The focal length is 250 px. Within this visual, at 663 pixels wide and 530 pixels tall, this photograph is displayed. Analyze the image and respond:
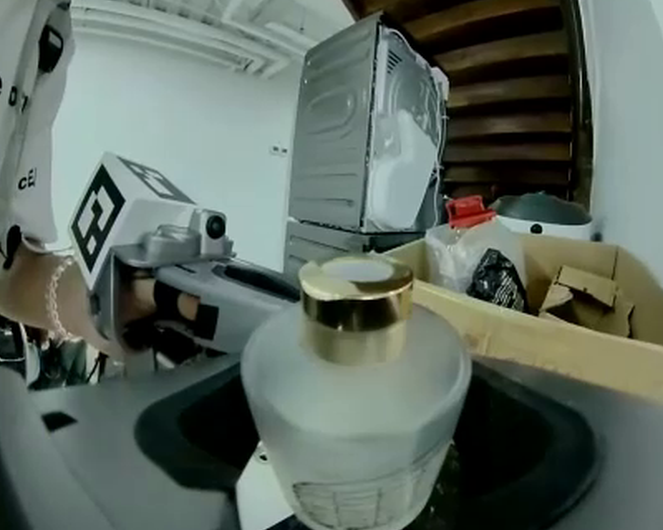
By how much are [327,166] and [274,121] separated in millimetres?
1932

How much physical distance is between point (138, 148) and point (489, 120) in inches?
110.73

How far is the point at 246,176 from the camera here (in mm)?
2354

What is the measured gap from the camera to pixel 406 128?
79.7 cm

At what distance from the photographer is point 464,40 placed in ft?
3.361

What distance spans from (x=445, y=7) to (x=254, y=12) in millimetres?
1455

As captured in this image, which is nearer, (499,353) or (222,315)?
(222,315)

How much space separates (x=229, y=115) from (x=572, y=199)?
3.172 meters

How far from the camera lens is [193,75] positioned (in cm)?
174.7

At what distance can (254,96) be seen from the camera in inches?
84.64

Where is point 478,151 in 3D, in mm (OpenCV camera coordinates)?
(1218, -936, 1735)

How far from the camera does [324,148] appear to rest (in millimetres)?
902

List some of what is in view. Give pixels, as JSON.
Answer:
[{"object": "cardboard box", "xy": [574, 307]}, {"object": "frosted glass bottle", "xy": [355, 395]}]

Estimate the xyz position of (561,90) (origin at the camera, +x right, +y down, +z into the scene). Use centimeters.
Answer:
(135.2, -101.6, 89.8)

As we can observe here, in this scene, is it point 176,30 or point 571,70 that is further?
point 176,30

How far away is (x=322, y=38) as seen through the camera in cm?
166.3

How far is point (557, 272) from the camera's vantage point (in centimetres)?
54.5

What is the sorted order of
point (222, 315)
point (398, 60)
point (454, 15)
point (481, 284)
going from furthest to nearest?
point (454, 15), point (398, 60), point (481, 284), point (222, 315)
